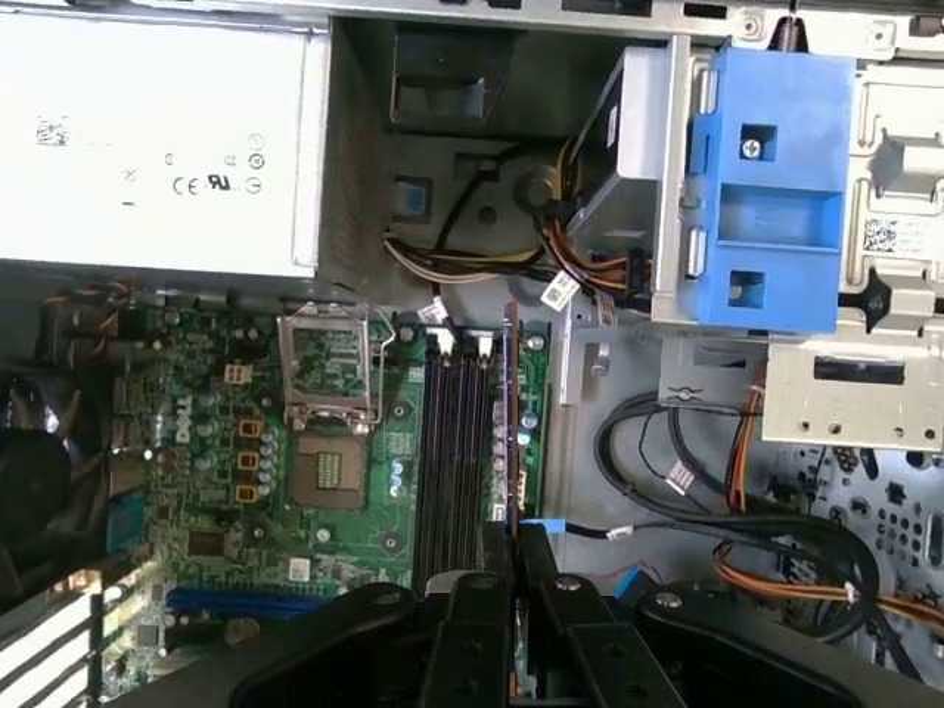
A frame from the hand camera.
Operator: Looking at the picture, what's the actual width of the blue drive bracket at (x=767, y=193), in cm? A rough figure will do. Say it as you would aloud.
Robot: Five centimetres.
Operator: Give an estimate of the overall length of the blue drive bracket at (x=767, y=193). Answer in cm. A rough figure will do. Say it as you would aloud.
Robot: Eight centimetres.
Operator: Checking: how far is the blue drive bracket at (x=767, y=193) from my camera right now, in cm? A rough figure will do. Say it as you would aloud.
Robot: Eighteen centimetres.
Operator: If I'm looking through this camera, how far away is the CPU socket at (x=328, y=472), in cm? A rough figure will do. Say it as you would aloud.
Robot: Thirty-three centimetres.
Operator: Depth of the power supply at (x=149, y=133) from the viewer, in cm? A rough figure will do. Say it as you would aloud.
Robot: Eighteen centimetres.
